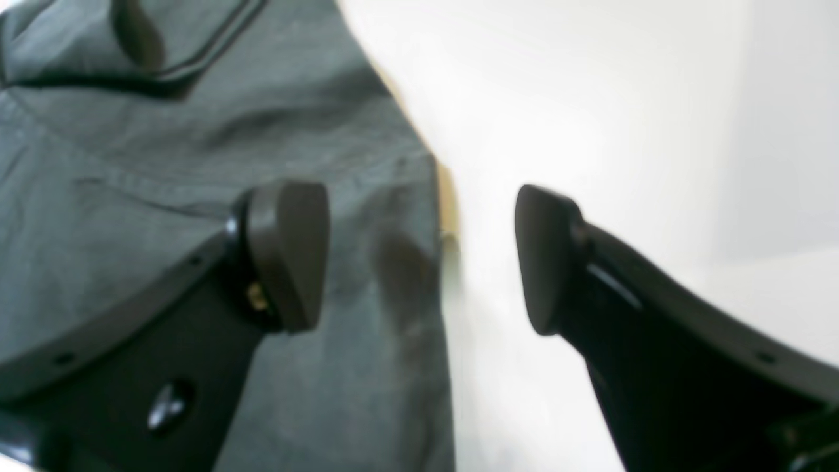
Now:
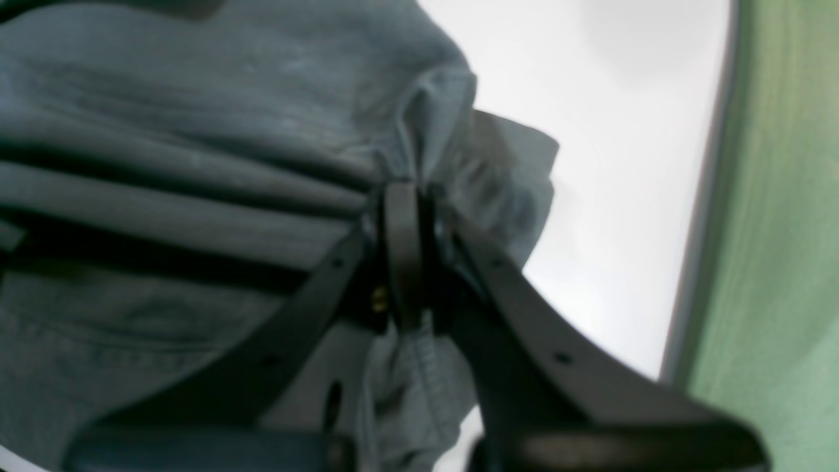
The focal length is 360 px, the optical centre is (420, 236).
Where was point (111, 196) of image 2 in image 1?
out of view
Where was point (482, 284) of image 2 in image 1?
on the gripper
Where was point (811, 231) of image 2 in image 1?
out of view
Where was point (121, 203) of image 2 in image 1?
out of view
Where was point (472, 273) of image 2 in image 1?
on the gripper
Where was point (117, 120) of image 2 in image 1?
out of view
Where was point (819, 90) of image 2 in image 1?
out of view
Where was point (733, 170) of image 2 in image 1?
out of view
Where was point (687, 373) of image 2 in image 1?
out of view
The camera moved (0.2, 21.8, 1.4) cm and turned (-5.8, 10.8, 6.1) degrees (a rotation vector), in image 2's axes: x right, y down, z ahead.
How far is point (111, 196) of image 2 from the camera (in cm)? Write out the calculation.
Same point in image 1: out of view, so can't triangulate
Estimated depth ≈ 12.2 cm
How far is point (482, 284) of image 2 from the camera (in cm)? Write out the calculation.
Same point in image 1: it moves with the camera, so can't triangulate
Estimated depth ≈ 7.7 cm
